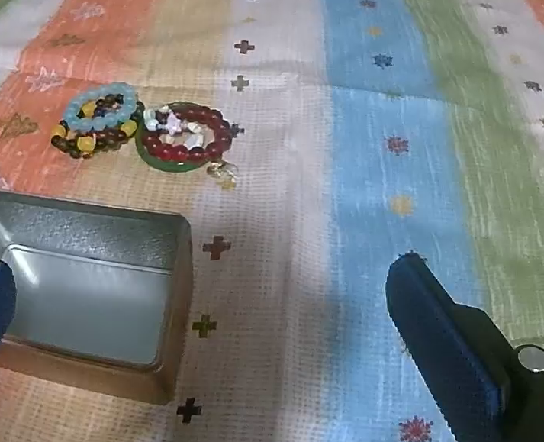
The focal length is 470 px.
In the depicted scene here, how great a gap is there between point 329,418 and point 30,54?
421 mm

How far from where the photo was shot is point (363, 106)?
39.9 centimetres

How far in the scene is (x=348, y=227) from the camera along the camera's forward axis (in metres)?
0.333

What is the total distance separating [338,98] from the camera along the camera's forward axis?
0.400m

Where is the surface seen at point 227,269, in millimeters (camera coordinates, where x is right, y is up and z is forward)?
(-28, -32, 306)

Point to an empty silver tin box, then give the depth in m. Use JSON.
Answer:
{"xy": [65, 294], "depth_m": 0.278}

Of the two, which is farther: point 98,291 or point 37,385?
point 98,291

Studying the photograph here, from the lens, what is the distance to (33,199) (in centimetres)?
25.2

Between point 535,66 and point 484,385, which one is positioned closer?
point 484,385

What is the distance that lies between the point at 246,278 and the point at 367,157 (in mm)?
144

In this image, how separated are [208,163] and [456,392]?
29.7 centimetres

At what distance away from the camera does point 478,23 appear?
0.520m

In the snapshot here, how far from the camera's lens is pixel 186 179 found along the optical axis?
1.140 ft

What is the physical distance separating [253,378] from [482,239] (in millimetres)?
200

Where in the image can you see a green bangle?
(188, 135)

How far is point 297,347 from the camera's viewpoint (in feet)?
0.911

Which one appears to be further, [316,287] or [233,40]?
[233,40]

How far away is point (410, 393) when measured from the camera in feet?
0.872

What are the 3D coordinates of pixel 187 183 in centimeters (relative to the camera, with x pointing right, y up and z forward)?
(-6.3, 2.8, 34.5)
